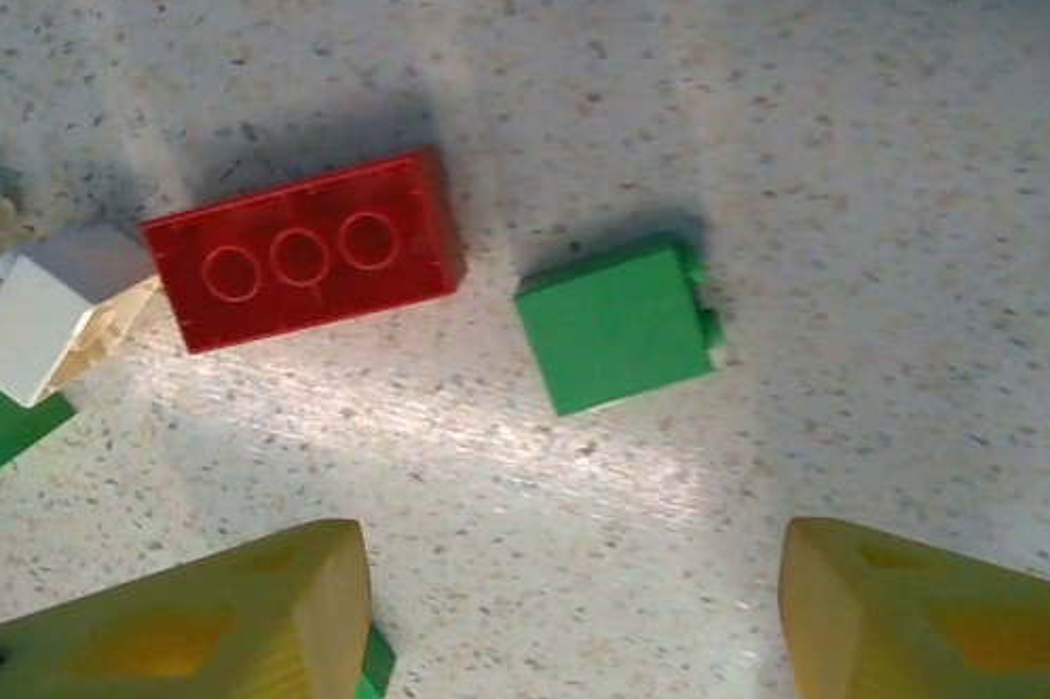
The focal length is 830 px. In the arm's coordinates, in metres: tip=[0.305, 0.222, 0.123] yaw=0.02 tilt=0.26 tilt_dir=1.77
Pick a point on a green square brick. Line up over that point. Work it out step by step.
Green square brick: pixel (615, 324)
Going straight down, the gripper lands at: (589, 320)
Error right in the picture ≈ 0.006 m
Error up in the picture ≈ 0.000 m
Picture right, in the arm's axes = (cos(yaw), sin(yaw)) = (cos(0.02), sin(0.02)) = (1.000, 0.020)
Picture up, in the arm's axes = (-sin(yaw), cos(yaw)) = (-0.020, 1.000)
Move = error right * picture right + error up * picture up = 0.006 * (1.000, 0.020) + 0.000 * (-0.020, 1.000) = (0.006, 0.000) m
Goal = tip + move = (0.305, 0.222) + (0.006, 0.000) = (0.311, 0.222) m
Length of the move = sqrt(0.006^2 + 0.000^2) = 0.006 m
Lined up to begin with (within 0.02 m)? 0.006 < 0.02, so yes
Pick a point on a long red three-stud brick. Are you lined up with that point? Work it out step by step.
Long red three-stud brick: pixel (305, 250)
Going straight down, the gripper lands at: (589, 320)
Error right in the picture ≈ -0.062 m
Error up in the picture ≈ 0.017 m
Picture right, in the arm's axes = (cos(yaw), sin(yaw)) = (cos(0.02), sin(0.02)) = (1.000, 0.020)
Picture up, in the arm's axes = (-sin(yaw), cos(yaw)) = (-0.020, 1.000)
Move = error right * picture right + error up * picture up = -0.062 * (1.000, 0.020) + 0.017 * (-0.020, 1.000) = (-0.062, 0.016) m
Goal = tip + move = (0.305, 0.222) + (-0.062, 0.016) = (0.243, 0.238) m
Length of the move = sqrt((-0.062)^2 + 0.016^2) = 0.064 m
Lined up (within 0.02 m)? 0.064 >= 0.02, so no
